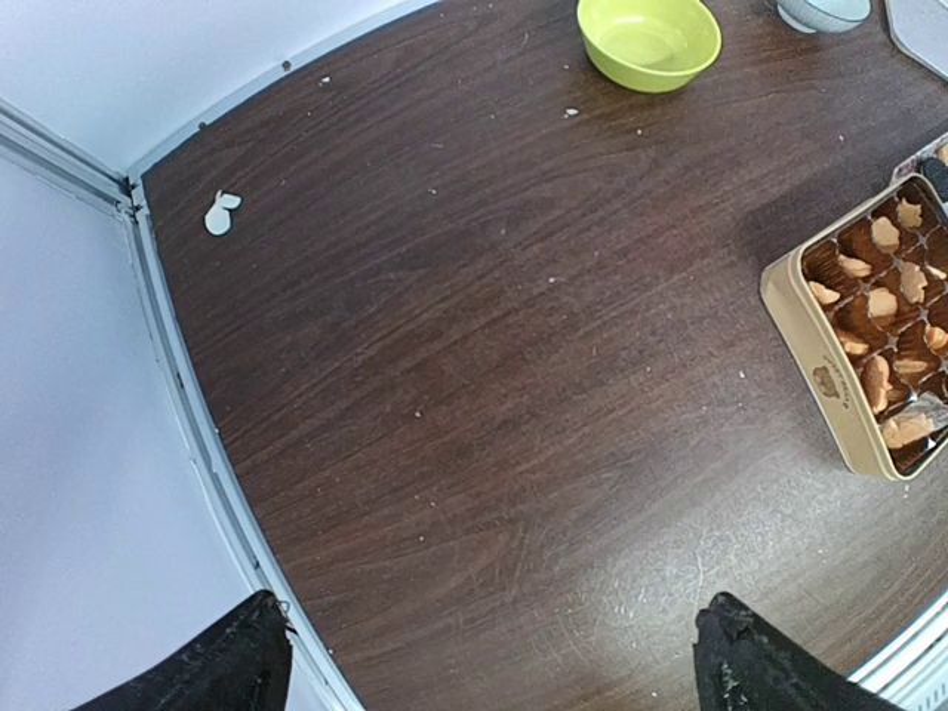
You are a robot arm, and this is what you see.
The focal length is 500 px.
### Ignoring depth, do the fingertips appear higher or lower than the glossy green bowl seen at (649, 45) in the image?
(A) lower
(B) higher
A

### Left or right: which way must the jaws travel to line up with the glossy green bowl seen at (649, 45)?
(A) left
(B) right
B

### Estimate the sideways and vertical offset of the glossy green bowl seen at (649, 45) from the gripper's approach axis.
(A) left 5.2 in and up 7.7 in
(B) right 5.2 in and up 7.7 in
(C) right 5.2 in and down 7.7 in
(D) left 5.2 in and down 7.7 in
B

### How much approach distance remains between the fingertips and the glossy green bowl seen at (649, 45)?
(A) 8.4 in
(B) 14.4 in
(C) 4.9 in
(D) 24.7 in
B

